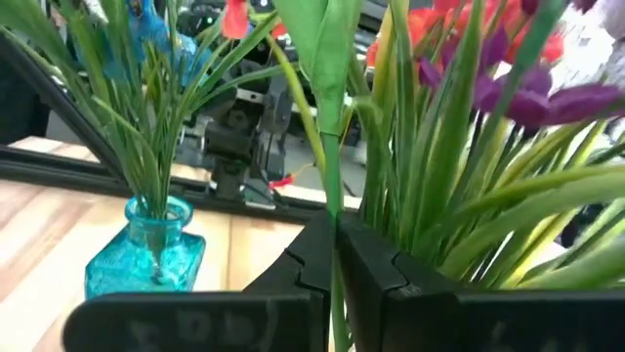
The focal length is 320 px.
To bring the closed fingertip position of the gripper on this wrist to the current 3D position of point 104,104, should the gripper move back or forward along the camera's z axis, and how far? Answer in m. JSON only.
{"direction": "forward", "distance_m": 0.055}

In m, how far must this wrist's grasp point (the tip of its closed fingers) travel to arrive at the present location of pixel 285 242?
0.39

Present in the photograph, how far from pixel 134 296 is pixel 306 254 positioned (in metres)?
0.04

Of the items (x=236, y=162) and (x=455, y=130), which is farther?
(x=236, y=162)

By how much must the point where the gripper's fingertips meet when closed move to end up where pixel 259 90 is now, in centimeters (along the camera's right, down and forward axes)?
(-6.5, -10.5, 22.0)

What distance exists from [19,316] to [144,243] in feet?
0.47

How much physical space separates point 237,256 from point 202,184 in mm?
178

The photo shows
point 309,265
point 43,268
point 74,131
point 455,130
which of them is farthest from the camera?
point 74,131

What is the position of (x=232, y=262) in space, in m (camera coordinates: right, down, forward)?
(-0.100, 0.113, 0.402)

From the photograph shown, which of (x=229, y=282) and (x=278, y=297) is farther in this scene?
(x=229, y=282)

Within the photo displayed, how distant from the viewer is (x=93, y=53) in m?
0.16

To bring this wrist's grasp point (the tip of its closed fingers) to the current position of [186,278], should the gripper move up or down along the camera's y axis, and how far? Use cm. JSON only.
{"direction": "down", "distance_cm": 5.8}

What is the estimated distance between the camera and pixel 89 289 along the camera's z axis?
0.686 feet

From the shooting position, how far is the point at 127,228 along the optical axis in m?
0.22

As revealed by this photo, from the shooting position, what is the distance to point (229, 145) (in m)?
0.47

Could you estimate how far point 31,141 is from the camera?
0.54 m

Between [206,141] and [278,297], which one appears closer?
[278,297]

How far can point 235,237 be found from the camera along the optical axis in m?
0.46

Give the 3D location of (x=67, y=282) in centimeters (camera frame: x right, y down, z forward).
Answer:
(-23.4, 10.4, 30.0)

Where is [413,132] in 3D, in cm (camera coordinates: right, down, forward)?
(3.6, -1.4, 11.0)

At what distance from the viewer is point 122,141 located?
18.3 centimetres

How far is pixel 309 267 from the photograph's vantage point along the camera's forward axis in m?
0.07

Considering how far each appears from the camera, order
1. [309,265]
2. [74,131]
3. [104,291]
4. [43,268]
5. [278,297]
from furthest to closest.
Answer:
1. [74,131]
2. [43,268]
3. [104,291]
4. [309,265]
5. [278,297]

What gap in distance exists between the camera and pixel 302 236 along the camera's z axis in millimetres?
84

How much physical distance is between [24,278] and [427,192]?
14.52 inches

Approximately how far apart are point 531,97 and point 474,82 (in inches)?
0.69

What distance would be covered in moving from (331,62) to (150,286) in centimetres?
19.8
